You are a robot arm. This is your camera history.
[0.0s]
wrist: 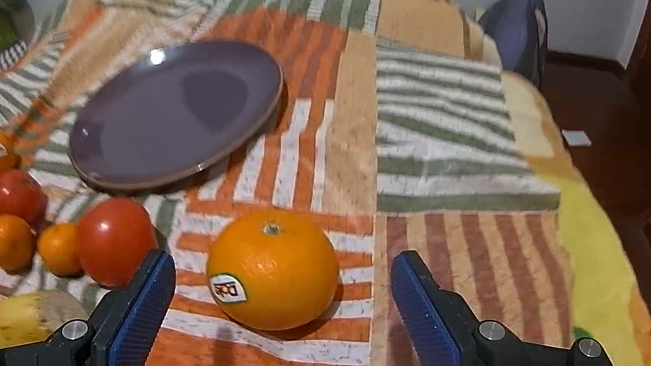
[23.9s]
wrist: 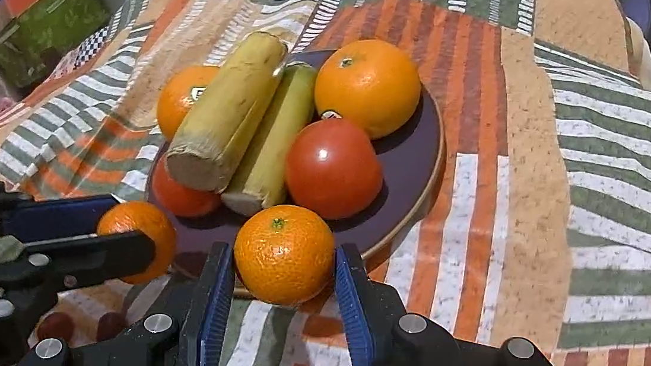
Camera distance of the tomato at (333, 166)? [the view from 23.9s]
About 16.6 centimeters
